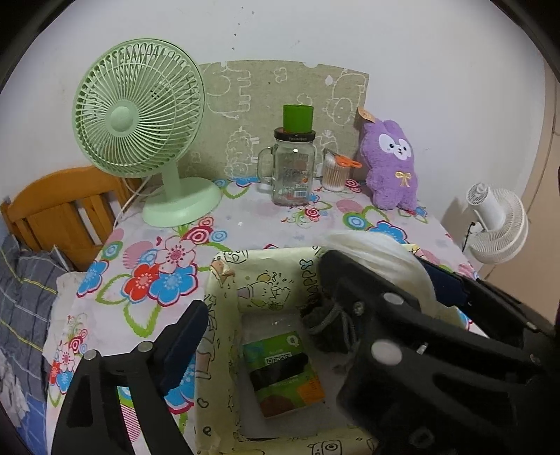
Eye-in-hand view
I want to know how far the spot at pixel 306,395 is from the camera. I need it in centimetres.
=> 14.2
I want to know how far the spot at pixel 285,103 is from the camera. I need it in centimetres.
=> 39.8
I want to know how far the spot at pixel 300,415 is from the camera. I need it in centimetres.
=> 14.8
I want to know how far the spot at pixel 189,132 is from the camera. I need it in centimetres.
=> 25.1
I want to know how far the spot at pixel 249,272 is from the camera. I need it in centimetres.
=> 17.9
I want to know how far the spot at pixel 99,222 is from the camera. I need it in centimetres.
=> 48.3
